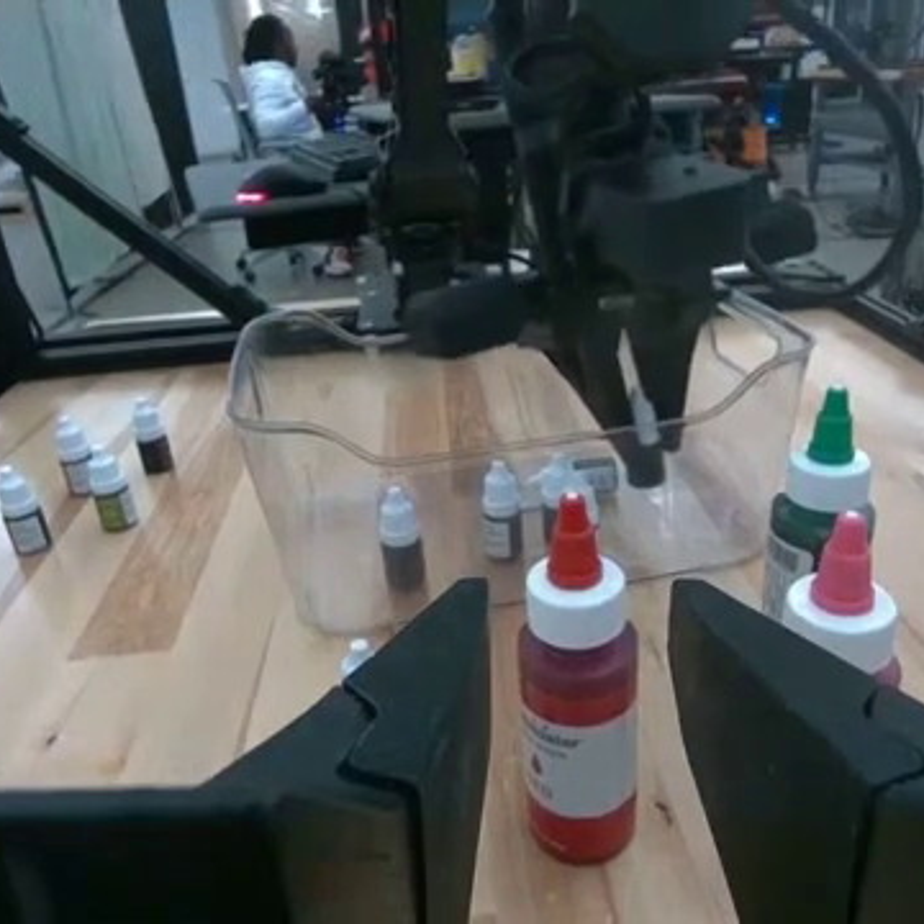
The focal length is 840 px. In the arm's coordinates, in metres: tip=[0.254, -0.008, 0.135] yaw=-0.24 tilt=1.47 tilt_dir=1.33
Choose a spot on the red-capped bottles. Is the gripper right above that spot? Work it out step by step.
Red-capped bottles: at (576, 691)
Spot straight below the gripper: below the picture
Error right in the picture ≈ 0.008 m
Error up in the picture ≈ 0.085 m
Picture right, in the arm's axes = (cos(yaw), sin(yaw)) = (cos(-0.24), sin(-0.24)) = (0.971, -0.238)
Picture up, in the arm's axes = (-sin(yaw), cos(yaw)) = (0.238, 0.971)
Move = error right × picture right + error up × picture up = 0.008 × (0.971, -0.238) + 0.085 × (0.238, 0.971) = (0.028, 0.081) m
Target = tip + move = (0.254, -0.008) + (0.028, 0.081) = (0.282, 0.073) m
Distance to move = √(0.028² + 0.081²) = 0.086 m
Lined up (within 0.02 m)? 0.086 ≥ 0.02, so no
